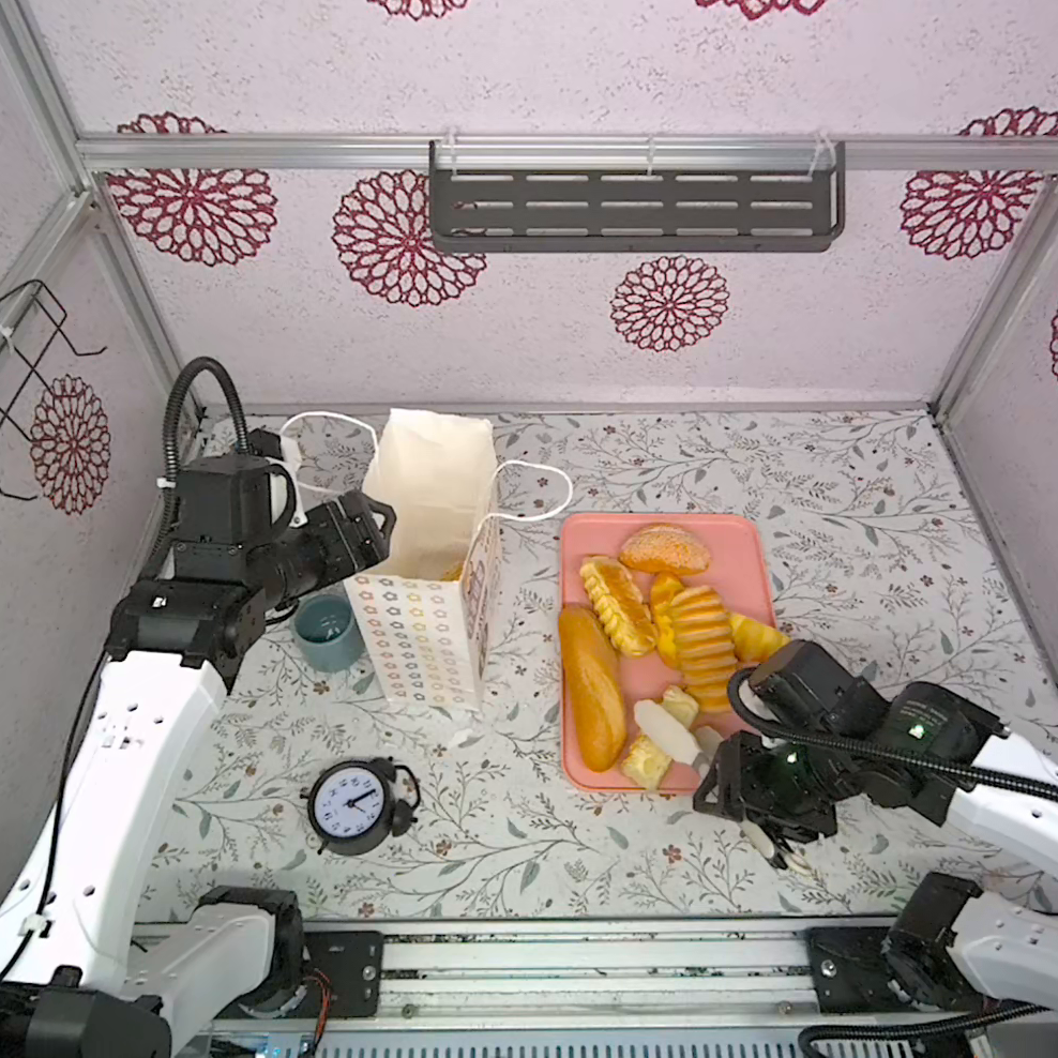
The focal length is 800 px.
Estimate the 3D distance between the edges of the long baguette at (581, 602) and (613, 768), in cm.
19.3
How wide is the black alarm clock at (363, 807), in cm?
11.0
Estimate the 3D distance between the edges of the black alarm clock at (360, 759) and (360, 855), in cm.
9.2
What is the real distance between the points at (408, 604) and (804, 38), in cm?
73.9
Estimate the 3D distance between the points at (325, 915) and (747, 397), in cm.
93.7
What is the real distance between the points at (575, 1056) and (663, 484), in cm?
69.1
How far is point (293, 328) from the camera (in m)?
1.17
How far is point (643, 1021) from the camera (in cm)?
73.4
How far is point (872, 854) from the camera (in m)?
0.83
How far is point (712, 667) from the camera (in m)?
0.90
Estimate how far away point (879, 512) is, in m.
1.12
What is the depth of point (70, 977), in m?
0.38
